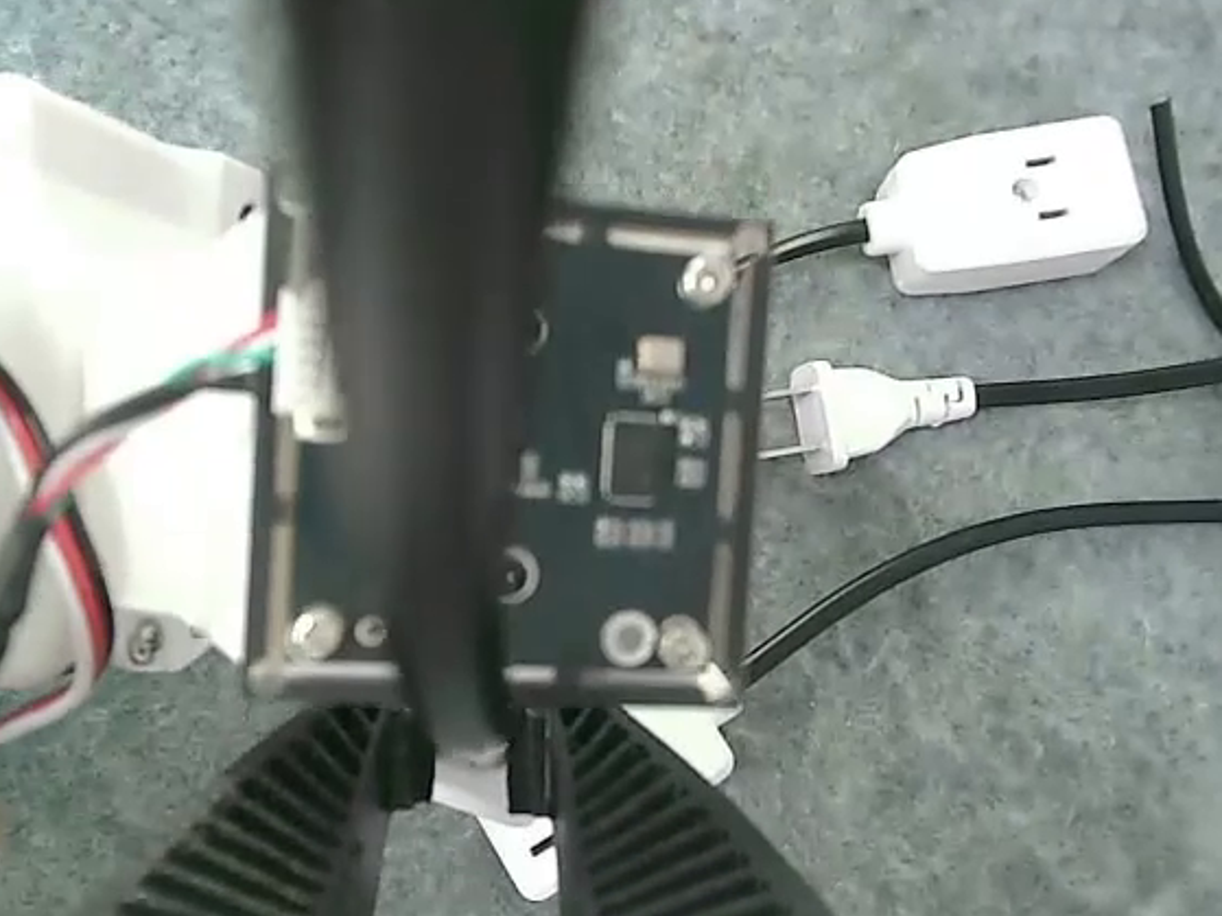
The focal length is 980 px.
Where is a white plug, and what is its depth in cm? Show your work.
Pixel: (1006, 208)
Endpoints: (868, 230), (1138, 188)
Apparent size = √((1138 - 868)² + (230 - 188)²) = 273 px
Physical size ≈ 5.6 cm
Depth = focal length · physical size / apparent size = 980 · 5.6 / 273 = 20.1 cm
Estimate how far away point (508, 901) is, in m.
0.209
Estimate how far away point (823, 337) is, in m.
0.224
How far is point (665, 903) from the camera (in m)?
0.086
